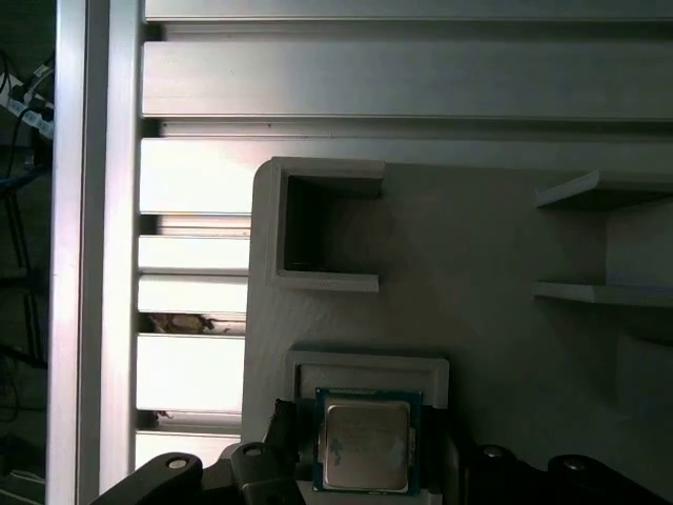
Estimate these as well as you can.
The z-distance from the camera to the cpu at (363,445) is 14.4 centimetres.
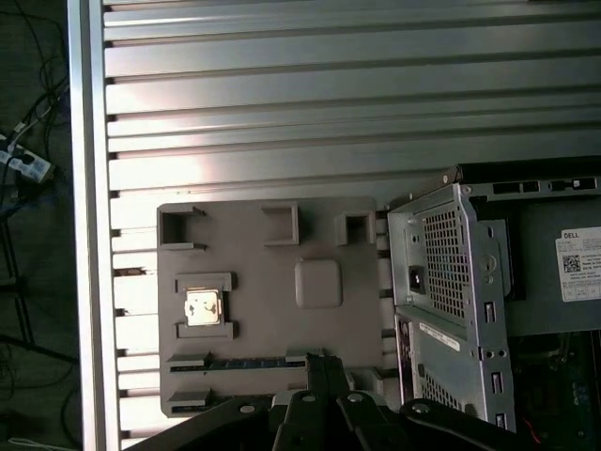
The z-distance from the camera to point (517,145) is 38.7 centimetres.
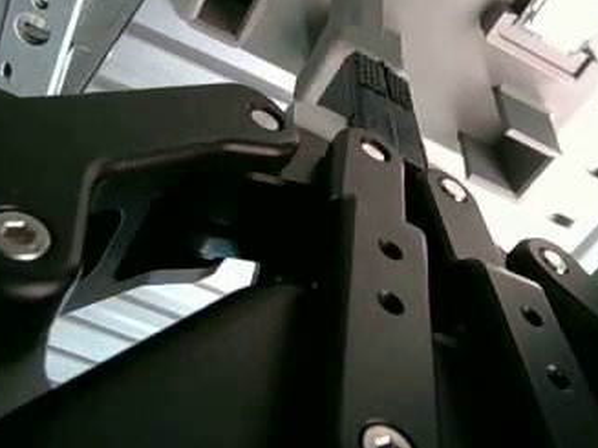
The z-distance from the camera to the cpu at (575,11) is 33.3 centimetres.
